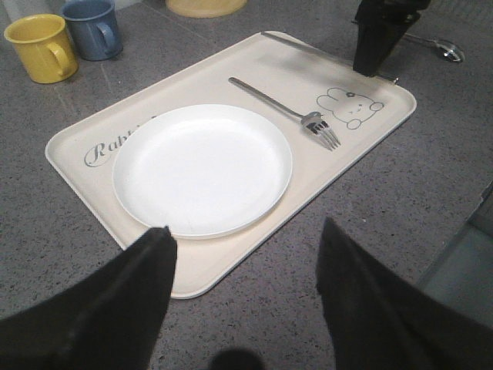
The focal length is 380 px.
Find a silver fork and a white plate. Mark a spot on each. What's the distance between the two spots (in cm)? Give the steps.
Silver fork: at (312, 121), depth ≈ 43.9 cm
White plate: at (204, 169), depth ≈ 40.4 cm
Gap across the image ≈ 13.4 cm
Depth gap = 43.9 - 40.4 = 3.5 cm
Straight-line distance = √(gap across the image² + depth gap²) = √(13.4² + 3.5²) = 13.8 cm
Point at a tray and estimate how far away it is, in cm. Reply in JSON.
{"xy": [363, 108], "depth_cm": 47.0}
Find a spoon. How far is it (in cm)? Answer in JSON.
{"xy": [451, 50], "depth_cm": 55.1}
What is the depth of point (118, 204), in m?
0.377
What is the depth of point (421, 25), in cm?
61.0
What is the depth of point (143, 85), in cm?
51.9
